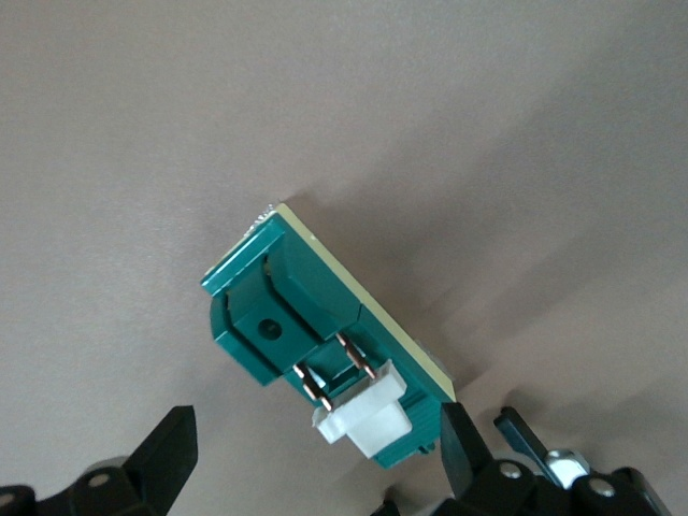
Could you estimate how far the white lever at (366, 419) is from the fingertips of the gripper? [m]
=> roughly 0.02 metres
